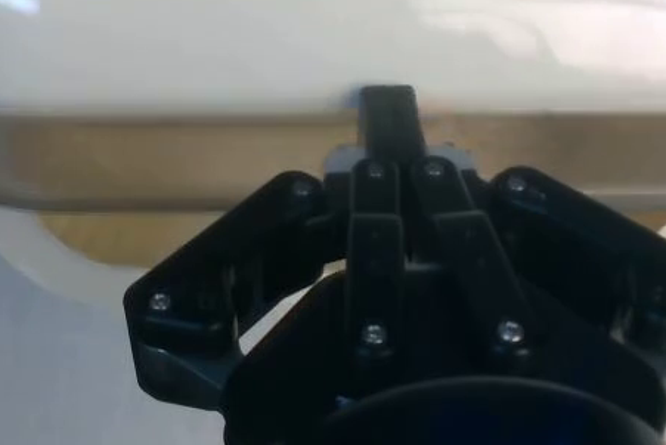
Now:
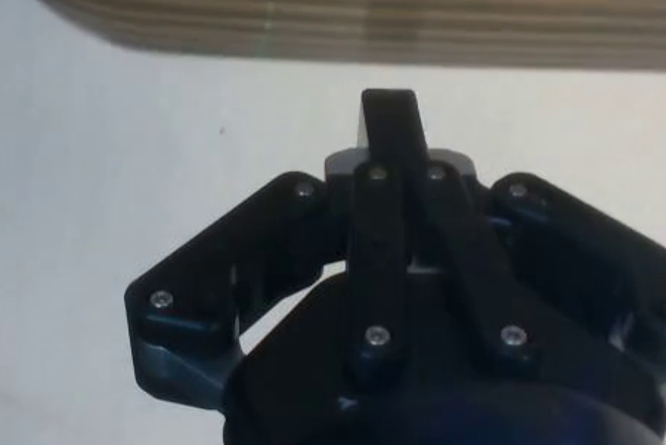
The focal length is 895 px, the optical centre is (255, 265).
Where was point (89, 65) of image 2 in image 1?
[70, 350]
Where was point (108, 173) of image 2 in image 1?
out of view
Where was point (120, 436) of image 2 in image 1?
out of view
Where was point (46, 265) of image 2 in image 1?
out of view
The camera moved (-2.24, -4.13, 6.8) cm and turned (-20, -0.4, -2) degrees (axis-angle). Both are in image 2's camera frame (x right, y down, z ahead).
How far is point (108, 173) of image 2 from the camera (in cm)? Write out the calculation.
Match in image 1: out of view, so can't triangulate
Depth by eye: about 54.1 cm
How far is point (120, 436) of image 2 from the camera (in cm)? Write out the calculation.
Match in image 1: out of view, so can't triangulate
Depth by eye: about 69.9 cm
